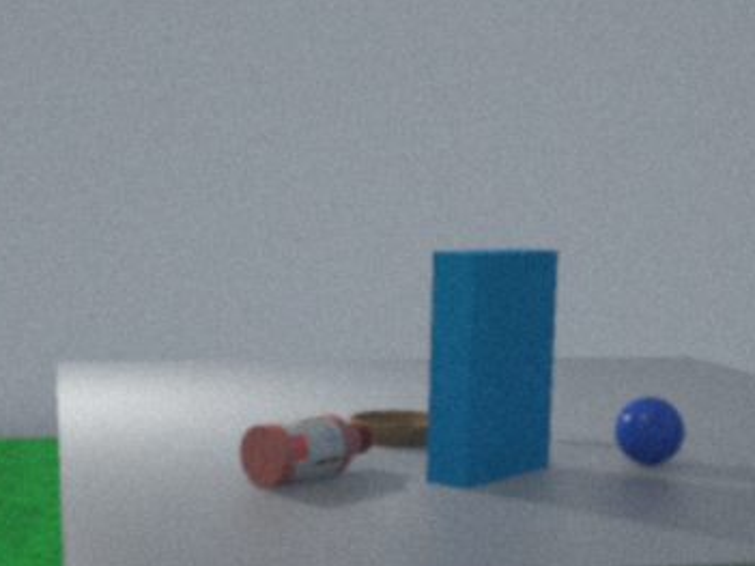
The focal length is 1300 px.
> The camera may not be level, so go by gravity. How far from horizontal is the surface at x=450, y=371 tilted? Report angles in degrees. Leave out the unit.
90
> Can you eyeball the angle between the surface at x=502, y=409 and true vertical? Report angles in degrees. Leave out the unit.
0
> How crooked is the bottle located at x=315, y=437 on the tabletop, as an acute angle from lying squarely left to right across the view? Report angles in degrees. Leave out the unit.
49
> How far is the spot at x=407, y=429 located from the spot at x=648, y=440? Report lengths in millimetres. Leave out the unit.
240
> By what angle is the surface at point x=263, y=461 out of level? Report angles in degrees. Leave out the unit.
90
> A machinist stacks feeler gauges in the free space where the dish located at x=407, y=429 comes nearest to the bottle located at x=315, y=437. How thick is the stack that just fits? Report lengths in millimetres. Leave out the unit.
90
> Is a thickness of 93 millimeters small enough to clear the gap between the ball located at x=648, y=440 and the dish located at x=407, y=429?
Yes
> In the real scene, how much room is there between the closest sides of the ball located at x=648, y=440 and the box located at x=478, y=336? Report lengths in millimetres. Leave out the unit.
69
